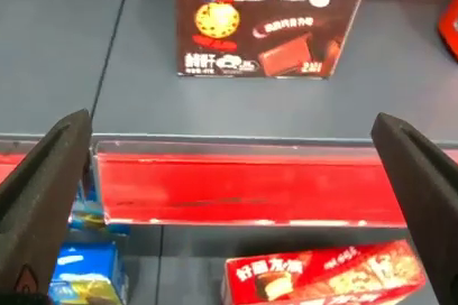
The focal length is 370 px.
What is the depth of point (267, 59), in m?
0.210
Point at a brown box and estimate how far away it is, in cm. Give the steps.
Position in the image: (272, 0)
Edges: (176, 5), (358, 5)
Size in the image = 358 - 176 = 182 px
True size ~ 9.2 cm
Depth = focal length * true size / size in the image = 370 * 9.2 / 182 = 18.7 cm
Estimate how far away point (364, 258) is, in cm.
44.4
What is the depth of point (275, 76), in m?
0.220
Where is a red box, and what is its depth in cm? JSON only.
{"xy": [322, 280], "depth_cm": 43.0}
